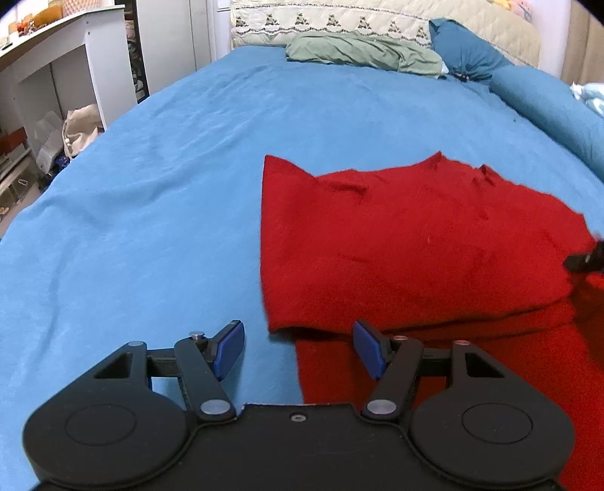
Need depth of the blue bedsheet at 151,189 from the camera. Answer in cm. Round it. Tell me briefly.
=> Around 25 cm.
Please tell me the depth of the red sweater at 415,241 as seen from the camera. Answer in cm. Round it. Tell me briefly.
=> Maybe 21 cm.
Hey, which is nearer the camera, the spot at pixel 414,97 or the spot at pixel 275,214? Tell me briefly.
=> The spot at pixel 275,214 is closer.
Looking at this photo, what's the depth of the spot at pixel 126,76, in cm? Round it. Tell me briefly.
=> Its depth is about 53 cm.
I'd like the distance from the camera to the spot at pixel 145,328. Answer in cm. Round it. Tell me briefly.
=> I'd estimate 15 cm.
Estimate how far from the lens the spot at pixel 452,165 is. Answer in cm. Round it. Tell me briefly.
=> Its depth is about 31 cm.
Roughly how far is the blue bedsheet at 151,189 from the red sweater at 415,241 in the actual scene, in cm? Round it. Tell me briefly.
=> They're about 25 cm apart.
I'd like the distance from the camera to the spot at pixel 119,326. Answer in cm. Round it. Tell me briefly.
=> It's 15 cm away.
